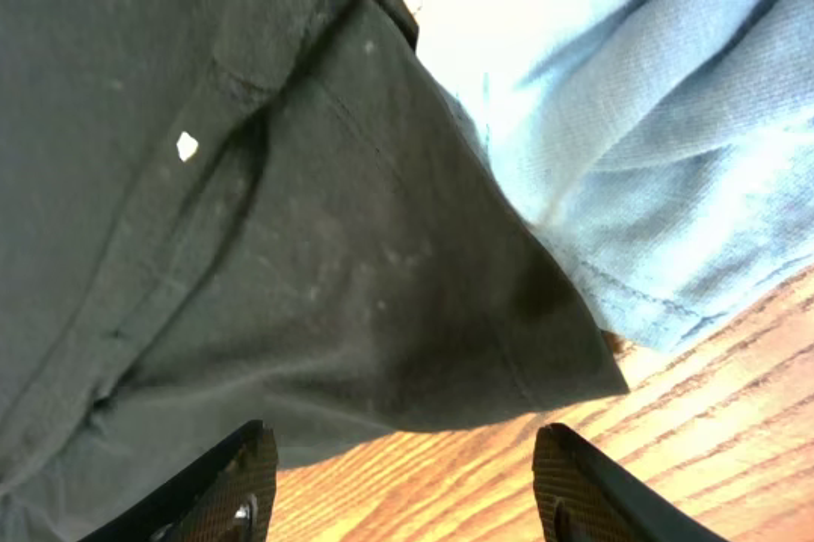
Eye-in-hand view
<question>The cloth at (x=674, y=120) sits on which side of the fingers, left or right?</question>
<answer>right</answer>
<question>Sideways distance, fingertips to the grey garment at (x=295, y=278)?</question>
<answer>left by 0.03 m</answer>
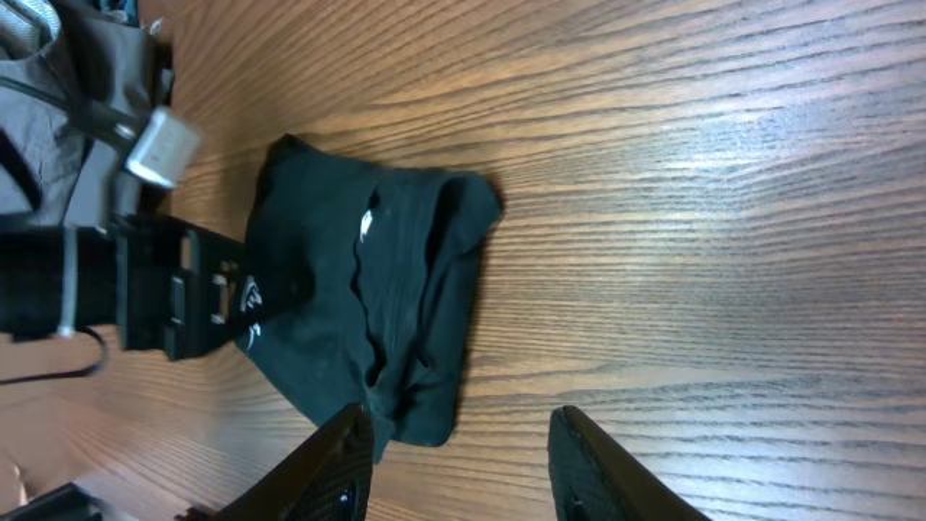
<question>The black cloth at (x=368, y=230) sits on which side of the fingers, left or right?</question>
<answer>left</answer>
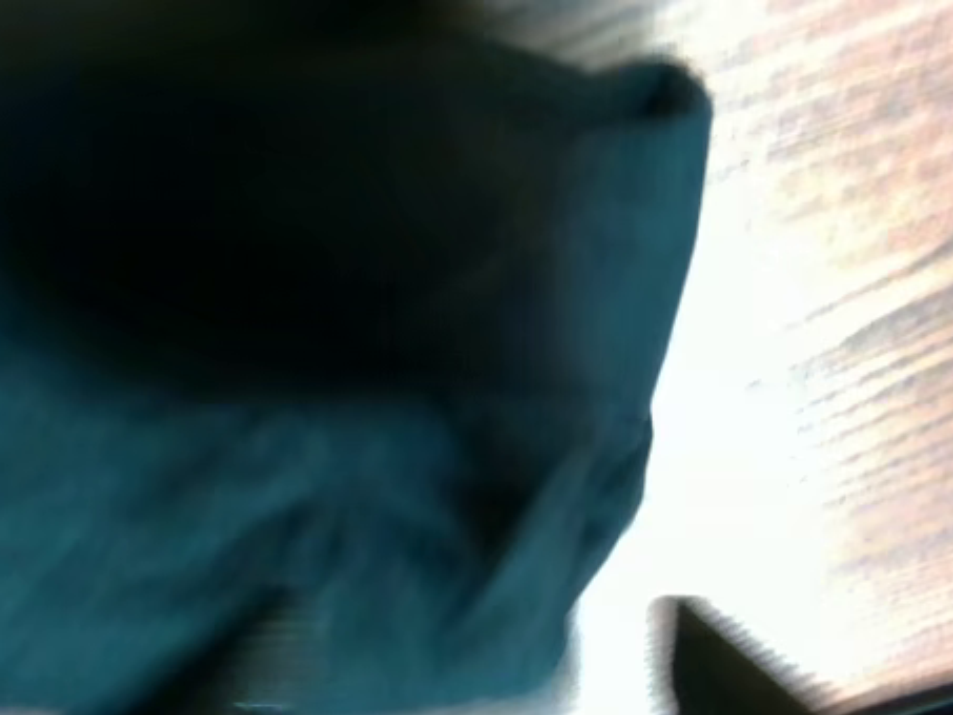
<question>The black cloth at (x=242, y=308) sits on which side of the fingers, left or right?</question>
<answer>left</answer>
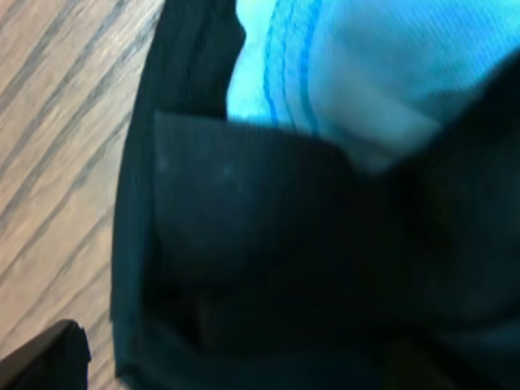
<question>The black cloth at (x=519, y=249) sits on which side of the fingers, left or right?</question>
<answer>right</answer>
